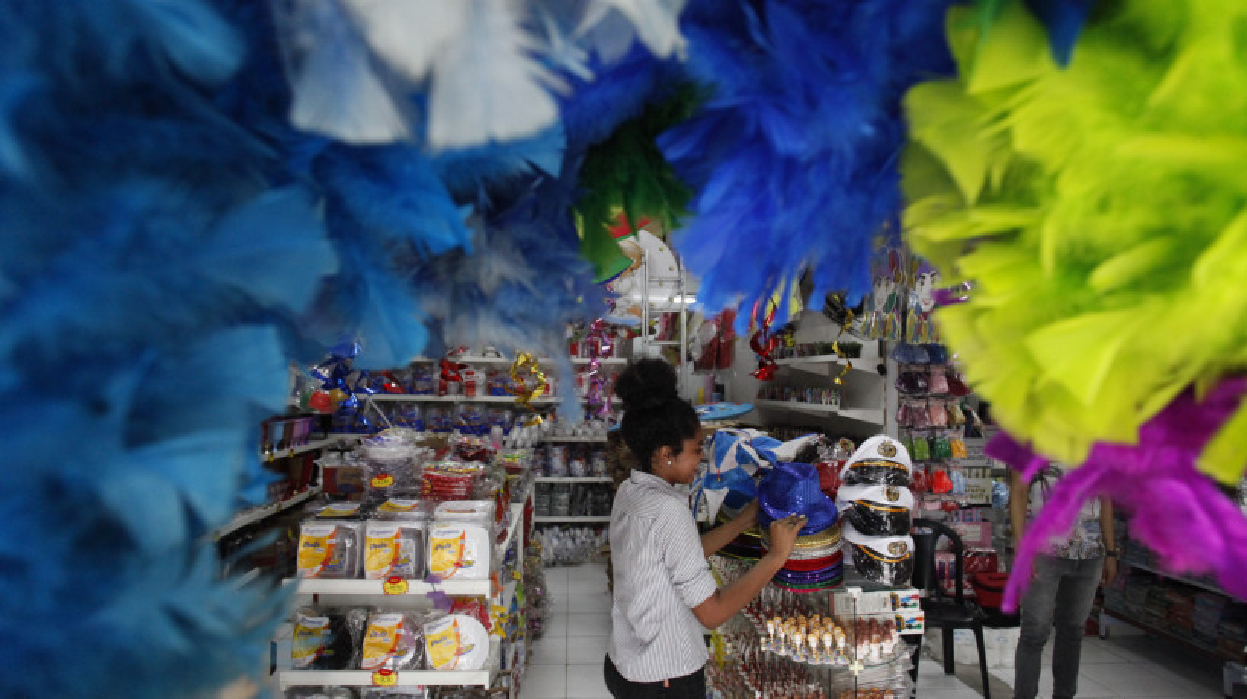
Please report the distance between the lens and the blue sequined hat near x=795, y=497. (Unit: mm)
roughly 2369 mm

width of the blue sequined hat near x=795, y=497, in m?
roughly 0.24 m

